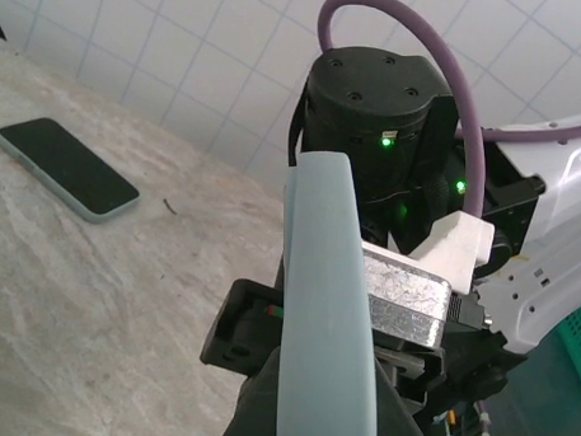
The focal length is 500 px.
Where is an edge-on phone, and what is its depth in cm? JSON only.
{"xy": [59, 160], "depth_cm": 52.3}
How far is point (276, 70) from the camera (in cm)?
69.6
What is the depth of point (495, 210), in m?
0.28
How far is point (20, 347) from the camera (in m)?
0.38
